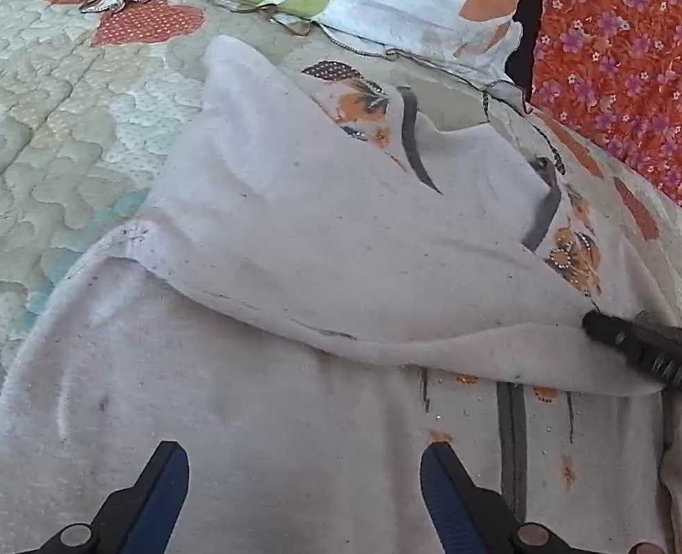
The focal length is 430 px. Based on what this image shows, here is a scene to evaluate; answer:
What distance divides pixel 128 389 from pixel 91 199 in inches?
3.92

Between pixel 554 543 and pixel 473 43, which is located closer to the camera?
pixel 554 543

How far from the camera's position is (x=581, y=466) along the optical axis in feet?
0.642

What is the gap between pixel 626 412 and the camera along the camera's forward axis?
236 mm

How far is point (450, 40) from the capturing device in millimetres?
358

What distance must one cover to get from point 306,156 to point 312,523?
18.4 centimetres

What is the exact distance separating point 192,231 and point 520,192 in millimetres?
236

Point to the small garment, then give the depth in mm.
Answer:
[284, 371], 162 mm

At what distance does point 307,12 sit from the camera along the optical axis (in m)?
0.320

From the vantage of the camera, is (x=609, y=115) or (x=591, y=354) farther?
(x=609, y=115)

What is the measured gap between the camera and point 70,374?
126mm

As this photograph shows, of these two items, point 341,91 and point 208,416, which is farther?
point 341,91

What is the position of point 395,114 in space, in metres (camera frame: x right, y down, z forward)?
(0.037, -0.110, 0.272)

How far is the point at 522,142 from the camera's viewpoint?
1.204ft

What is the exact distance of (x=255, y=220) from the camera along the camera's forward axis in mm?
195

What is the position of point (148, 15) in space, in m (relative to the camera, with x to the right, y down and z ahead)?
(-0.143, -0.214, 0.269)

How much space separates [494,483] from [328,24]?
0.361 m

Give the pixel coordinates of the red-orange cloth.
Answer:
[660,78]

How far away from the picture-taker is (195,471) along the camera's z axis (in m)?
0.128
